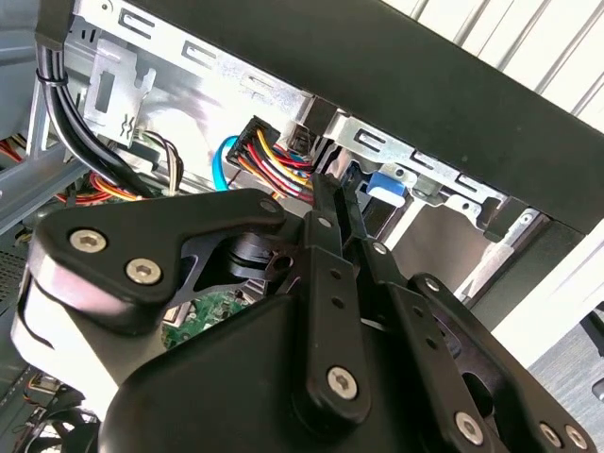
Input: The surface at (327, 19) or the surface at (456, 235), which one's closer?
Output: surface at (327, 19)
Input: Compared with the surface at (122, 140), is the surface at (521, 166) farther from the camera? Return a boolean.
Output: False
Input: what depth is the surface at (269, 311) at
Answer in cm. Leave out the unit.
Output: 8.1
Input: I want to know how far the surface at (539, 269) is from the camera. Answer in cm. Leave out the unit.
Output: 16.7
Input: Could you estimate how far the surface at (509, 276) is from the camera in cm? Leave out the unit.
Output: 17.0
Input: Let me check the distance from the surface at (539, 269) to the surface at (456, 235). Answer in cm. Leave out the unit.
Output: 6.1
Input: what is distance between the surface at (327, 19) and the surface at (509, 276)
Answer in cm. Leave out the unit.
Output: 13.4
Input: need distance the surface at (269, 311) to the surface at (521, 166)
Answer in cm. Leave out the unit.
Output: 11.9
